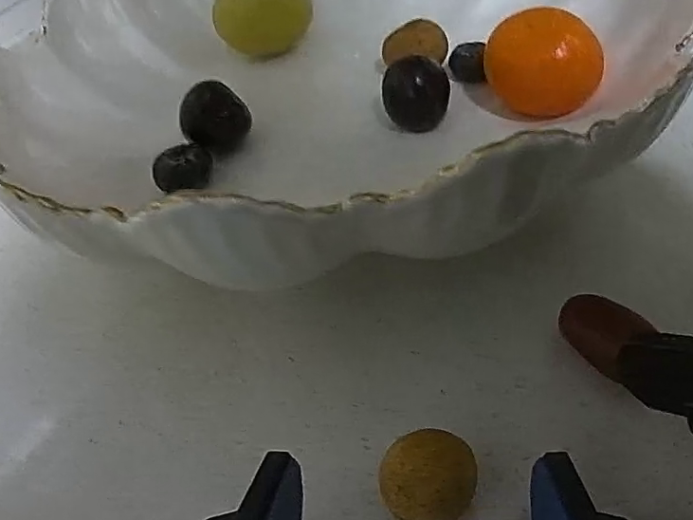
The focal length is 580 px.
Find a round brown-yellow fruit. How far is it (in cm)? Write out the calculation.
Pixel: (427, 478)
Opposite edges: (377, 479), (477, 479)
Size in the image = 477 - 377 = 100 px
Real size ≈ 2.2 cm
Distance = focal length × real size / size in the image = 580 × 2.2 / 100 = 12.8 cm
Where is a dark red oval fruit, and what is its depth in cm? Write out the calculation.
Pixel: (597, 326)
Opposite edges: (581, 356), (622, 305)
Size in the image = √((622 - 581)² + (356 - 305)²) = 65 px
Real size ≈ 1.8 cm
Distance = focal length × real size / size in the image = 580 × 1.8 / 65 = 16.1 cm
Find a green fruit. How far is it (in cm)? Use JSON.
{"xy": [263, 9], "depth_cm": 22.8}
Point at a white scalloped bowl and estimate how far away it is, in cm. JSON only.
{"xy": [194, 241], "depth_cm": 11.2}
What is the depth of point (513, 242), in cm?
18.6
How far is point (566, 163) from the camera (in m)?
0.12
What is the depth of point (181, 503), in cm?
13.6
